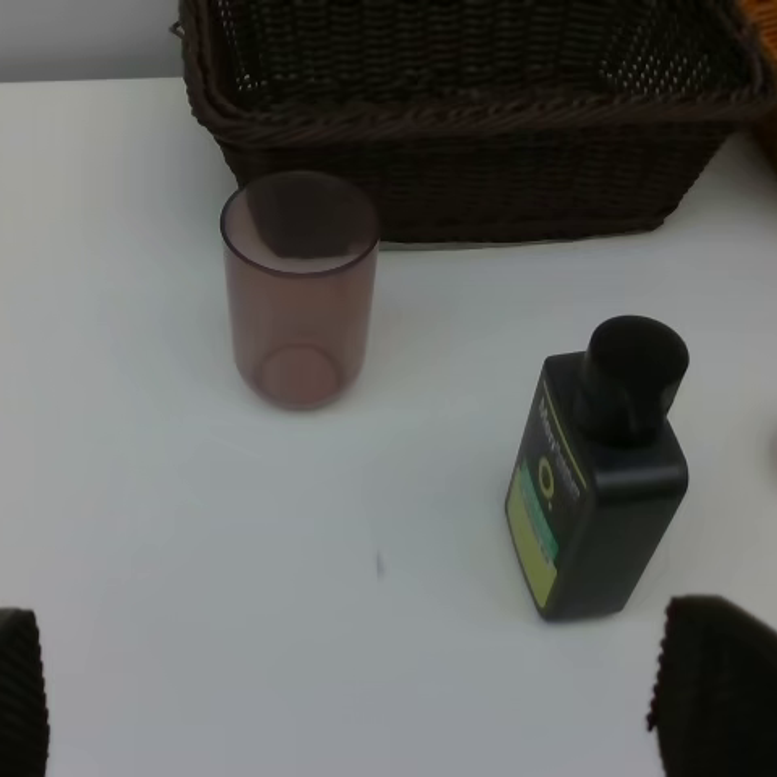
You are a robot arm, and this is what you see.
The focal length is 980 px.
To get the label over to the mauve cup, would it have to go right or left in the image?
Left.
Is the dark basket @ x=488, y=120 outside the sphere of radius 80 cm centered on the gripper fingertips?
No.
To put the label at the mauve cup, which way in the frame must it move? Answer with up or down.
Up.
